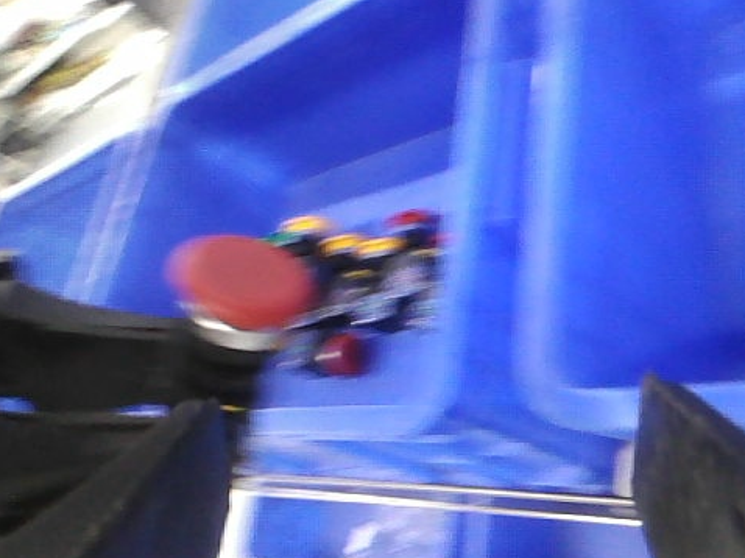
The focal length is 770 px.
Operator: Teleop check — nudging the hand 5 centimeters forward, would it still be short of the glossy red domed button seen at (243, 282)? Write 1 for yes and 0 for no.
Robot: 1
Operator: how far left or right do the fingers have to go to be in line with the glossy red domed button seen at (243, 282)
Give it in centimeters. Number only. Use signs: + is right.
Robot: -5.1
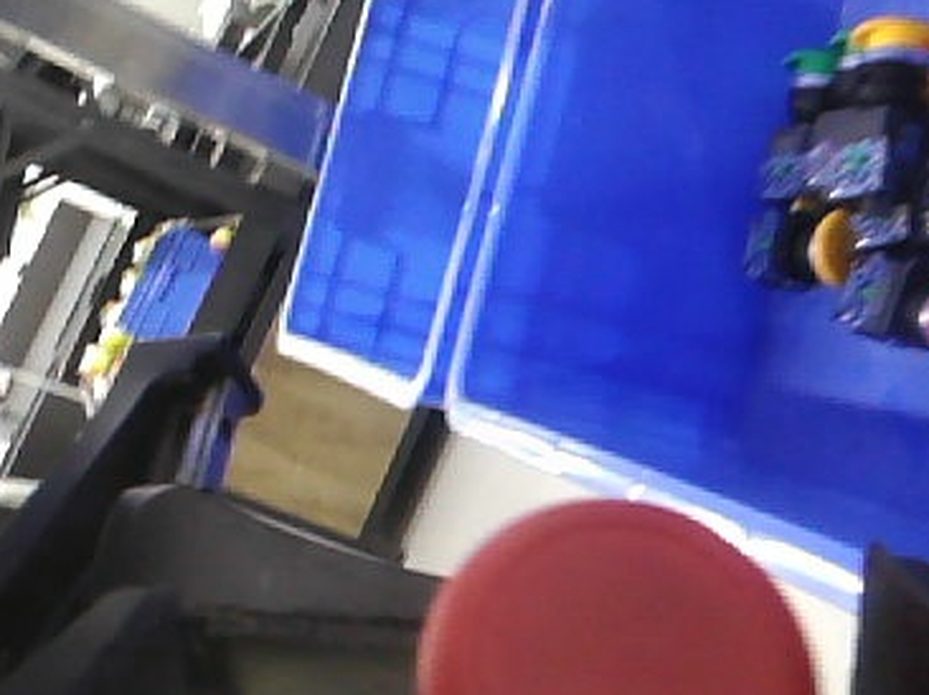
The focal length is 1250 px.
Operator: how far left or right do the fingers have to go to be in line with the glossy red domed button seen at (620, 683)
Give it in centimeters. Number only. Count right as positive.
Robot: 0.9
